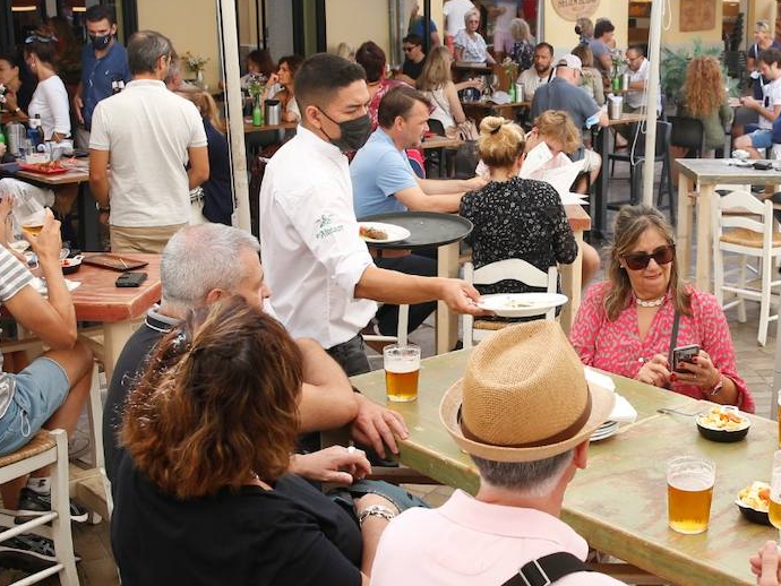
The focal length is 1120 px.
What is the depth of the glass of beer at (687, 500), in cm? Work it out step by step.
Endpoints: (690, 456), (690, 534)
Physical size ≈ 18.8 cm
Apparent size = 534 − 456 = 78 px
Depth = focal length × physical size ÷ apparent size = 1120 × 18.8 ÷ 78 = 269.9 cm
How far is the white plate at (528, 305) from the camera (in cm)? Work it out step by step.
Endpoints: (479, 304), (567, 301)
Physical size ≈ 32.1 cm
Apparent size = √((567 − 479)² + (304 − 301)²) = 88 px
Depth = focal length × physical size ÷ apparent size = 1120 × 32.1 ÷ 88 = 408.5 cm
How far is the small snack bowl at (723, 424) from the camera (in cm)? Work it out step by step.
Endpoints: (696, 425), (751, 425)
Physical size ≈ 16.4 cm
Apparent size = 751 − 696 = 55 px
Depth = focal length × physical size ÷ apparent size = 1120 × 16.4 ÷ 55 = 334.0 cm
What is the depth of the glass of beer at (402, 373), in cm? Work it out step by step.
Endpoints: (401, 345), (403, 402)
Physical size ≈ 18.7 cm
Apparent size = √((403 − 401)² + (402 − 345)²) = 57 px
Depth = focal length × physical size ÷ apparent size = 1120 × 18.7 ÷ 57 = 367.4 cm
